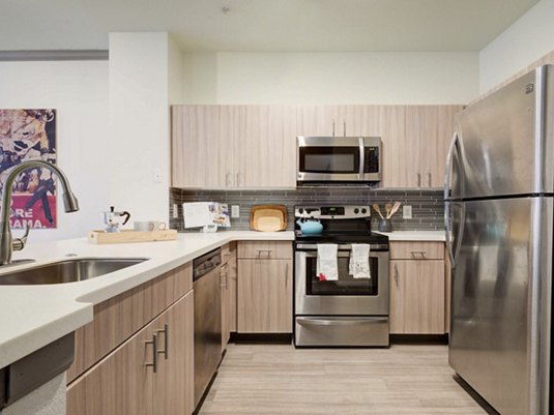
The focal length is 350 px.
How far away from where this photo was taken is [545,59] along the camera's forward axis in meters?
2.09

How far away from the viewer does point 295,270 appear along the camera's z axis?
9.12 feet

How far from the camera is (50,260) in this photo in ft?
4.34

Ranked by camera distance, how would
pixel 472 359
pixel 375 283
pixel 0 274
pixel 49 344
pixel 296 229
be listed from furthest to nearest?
pixel 296 229 > pixel 375 283 > pixel 472 359 > pixel 0 274 > pixel 49 344

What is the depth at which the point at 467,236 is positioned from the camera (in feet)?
6.75

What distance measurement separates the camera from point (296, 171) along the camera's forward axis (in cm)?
305

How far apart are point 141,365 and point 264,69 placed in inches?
115

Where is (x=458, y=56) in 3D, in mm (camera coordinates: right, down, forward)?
(1703, -1424, 3349)

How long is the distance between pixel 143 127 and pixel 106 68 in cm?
92

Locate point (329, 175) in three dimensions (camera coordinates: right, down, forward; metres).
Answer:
(0.45, -0.27, 3.01)

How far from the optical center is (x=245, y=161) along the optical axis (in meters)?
3.06

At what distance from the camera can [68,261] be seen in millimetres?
1385

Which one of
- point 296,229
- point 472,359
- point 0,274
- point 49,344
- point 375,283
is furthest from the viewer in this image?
point 296,229

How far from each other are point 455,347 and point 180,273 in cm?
180

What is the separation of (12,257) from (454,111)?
3.23 m

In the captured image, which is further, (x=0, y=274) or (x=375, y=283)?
(x=375, y=283)

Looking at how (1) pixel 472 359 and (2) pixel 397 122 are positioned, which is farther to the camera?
(2) pixel 397 122

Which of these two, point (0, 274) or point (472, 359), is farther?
point (472, 359)

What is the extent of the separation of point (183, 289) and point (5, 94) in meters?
3.18

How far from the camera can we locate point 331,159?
300 centimetres

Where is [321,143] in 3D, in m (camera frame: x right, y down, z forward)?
(0.38, -0.55, 2.99)

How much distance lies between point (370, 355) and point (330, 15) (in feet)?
8.51

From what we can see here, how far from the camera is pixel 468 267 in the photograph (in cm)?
205
